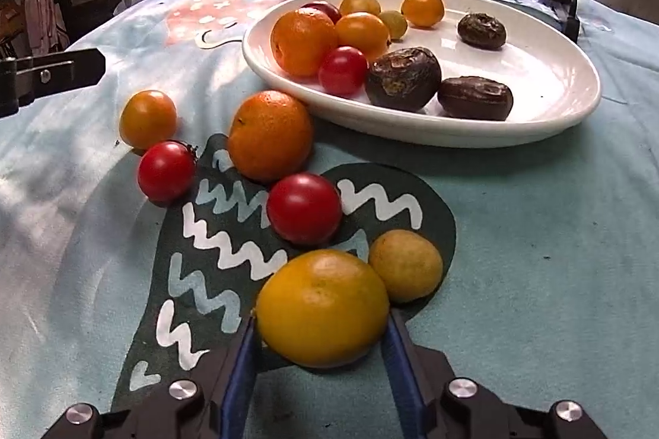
Q1. If this photo were rotated 90 degrees clockwise, would the big orange located at 271,130 be above or below the dark brown fruit located at 465,96?
A1. Above

Q2. Would the red tomato located at 304,206 have to shift left in the image to move horizontally toward the dark brown fruit located at 465,96?
A2. No

